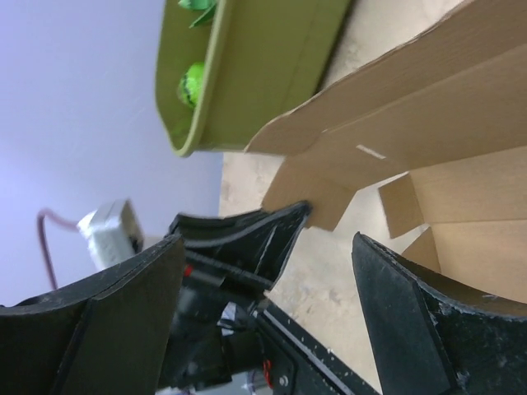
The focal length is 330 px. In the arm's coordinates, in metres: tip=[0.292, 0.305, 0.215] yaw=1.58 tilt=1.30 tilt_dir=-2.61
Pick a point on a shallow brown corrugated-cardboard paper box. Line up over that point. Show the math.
Shallow brown corrugated-cardboard paper box: at (434, 111)
Spot straight below the gripper: (496, 239)
Offset right in the image ≈ 0.025 m (measured in the arm's xy plane; from this camera angle, the point appears left of the landing spot)
Offset up in the image ≈ 0.072 m
Image right, in the arm's axes = (cos(yaw), sin(yaw)) = (cos(1.58), sin(1.58)) = (-0.009, 1.000)
Image up, in the arm's axes = (-sin(yaw), cos(yaw)) = (-1.000, -0.009)
Move = offset right × image right + offset up × image up = 0.025 × (-0.009, 1.000) + 0.072 × (-1.000, -0.009) = (-0.072, 0.024) m
New position = tip + move = (0.292, 0.305) + (-0.072, 0.024) = (0.220, 0.329) m
Length of the move = √((-0.072)² + 0.024²) = 0.076 m
Already lined up (within 0.02 m)? 0.076 ≥ 0.02, so no
